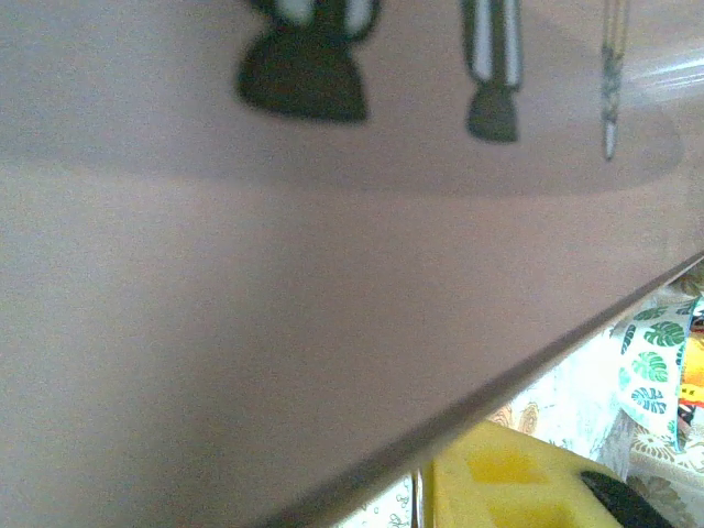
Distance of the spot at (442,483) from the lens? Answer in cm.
6.1 centimeters
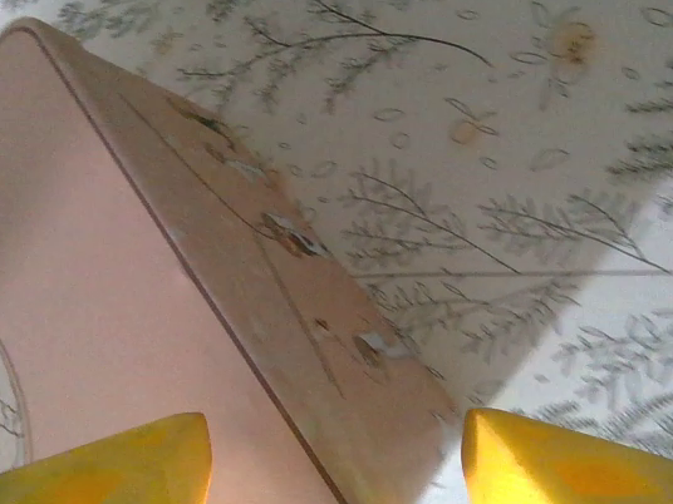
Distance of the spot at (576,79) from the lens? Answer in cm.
15.5 centimeters
